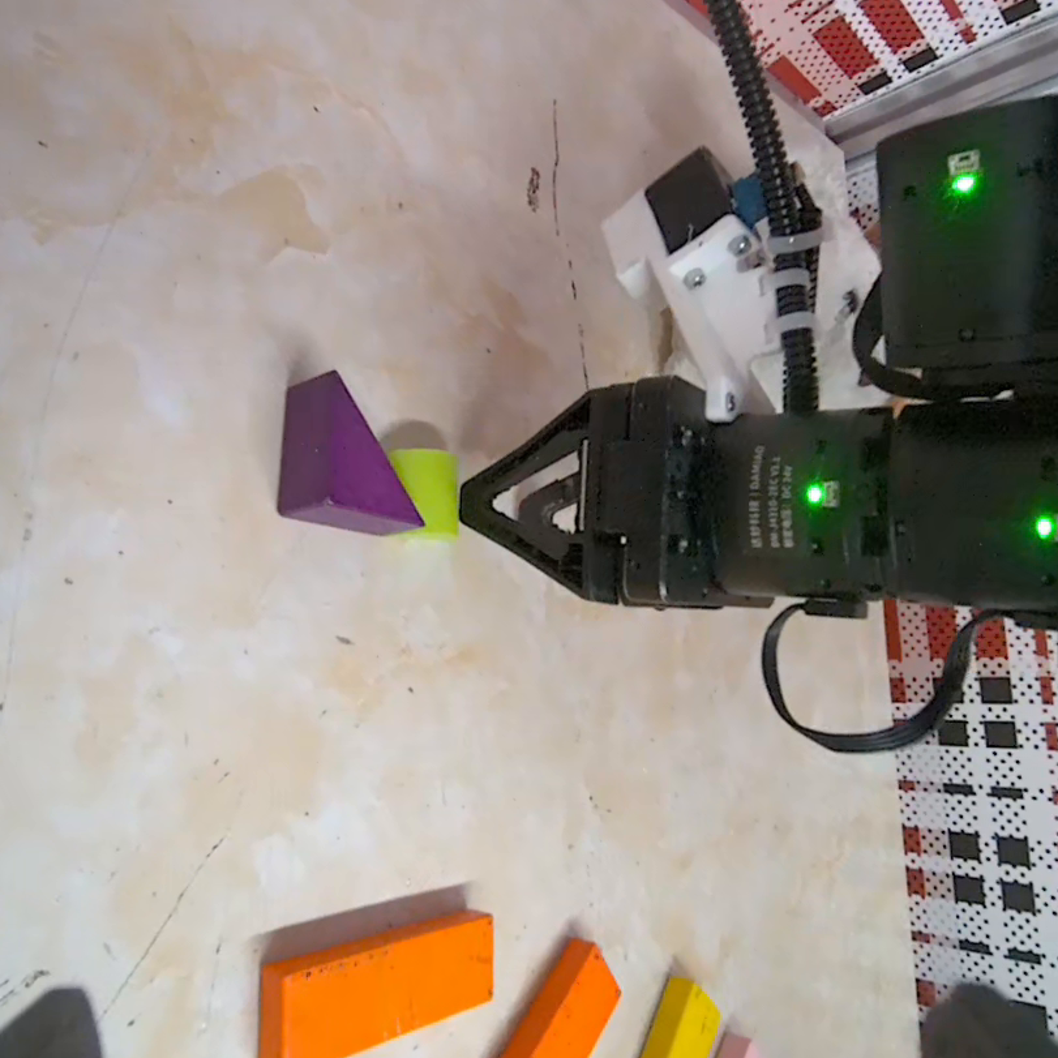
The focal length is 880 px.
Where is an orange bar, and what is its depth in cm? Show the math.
Position in the image: (346, 996)
Edges: (361, 941), (388, 1040)
Size in pixels = √((388 − 361)² + (1040 − 941)²) = 103 px
Physical size ≈ 3.3 cm
Depth = focal length × physical size / size in pixels = 880 × 3.3 / 103 = 28.2 cm
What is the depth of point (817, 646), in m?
0.589
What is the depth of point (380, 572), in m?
0.325
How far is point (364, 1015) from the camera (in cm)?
28.5
